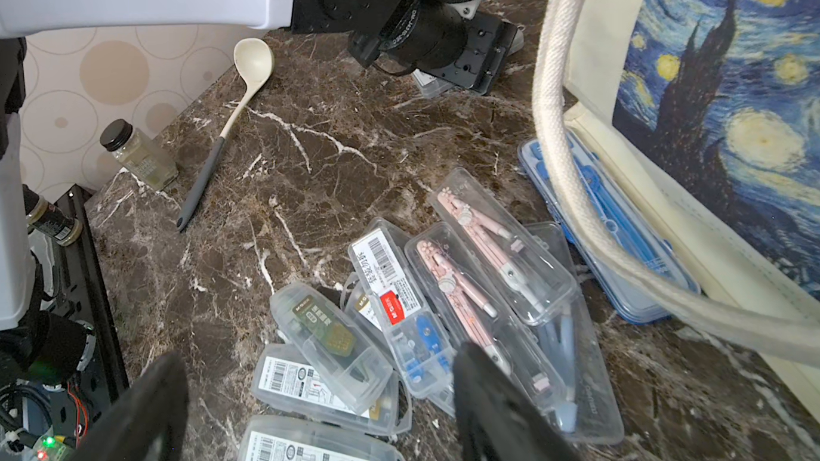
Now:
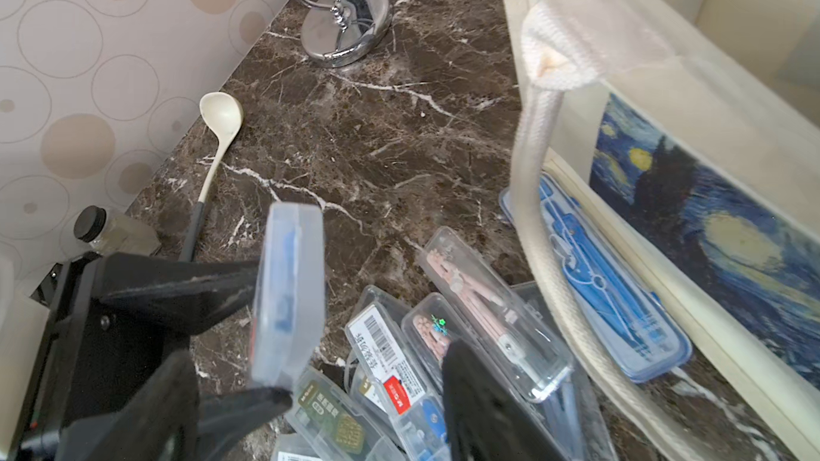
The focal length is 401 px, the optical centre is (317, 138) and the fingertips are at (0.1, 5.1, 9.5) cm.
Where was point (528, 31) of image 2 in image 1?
out of view
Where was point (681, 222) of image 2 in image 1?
[703, 134]
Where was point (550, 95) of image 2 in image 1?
out of view
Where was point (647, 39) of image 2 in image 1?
out of view
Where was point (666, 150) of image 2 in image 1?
[695, 48]
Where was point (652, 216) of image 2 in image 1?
[674, 137]
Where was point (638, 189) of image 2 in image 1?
[662, 106]
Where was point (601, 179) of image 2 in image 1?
[625, 108]
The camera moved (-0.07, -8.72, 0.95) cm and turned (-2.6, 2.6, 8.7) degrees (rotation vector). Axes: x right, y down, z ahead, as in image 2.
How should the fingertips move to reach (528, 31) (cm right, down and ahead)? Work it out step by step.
Match in image 1: out of view, so can't triangulate
Depth by eye ≈ 15.0 cm
Right of the camera ≈ 7.9 cm
Down from the camera ≈ -3.7 cm
Offset = (right, down, depth) - fingertips = (7.9, -3.7, 15.0) - (0.1, 5.1, 9.5) = (7.8, -8.8, 5.5) cm
Is that point where the fingertips would close? no
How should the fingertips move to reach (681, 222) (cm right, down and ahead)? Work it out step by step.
Match in image 1: (703, 134)
Lens distortion: small
Without the rotation = (703, 134) rotated by (2.6, -2.6, -8.7) degrees = (665, 61)
Parallax in y = 61 - 222 = -161 px
Pixels from centre = 61 - 138 = -77 px
Depth = (focal length * move down - pixels from centre * move ahead) / parallax = (401 * (-8.72) - (-77) * 0.95) / (-161) = (-3496.72 - (-73.15)) / (-161) = -3423.57 / (-161) = 21.3 cm
Right of the camera ≈ 19.4 cm
Down from the camera ≈ 4.2 cm
Offset = (right, down, depth) - fingertips = (19.4, 4.2, 21.3) - (0.1, 5.1, 9.5) = (19.3, -0.9, 11.8) cm
Is that point where the fingertips would close? no
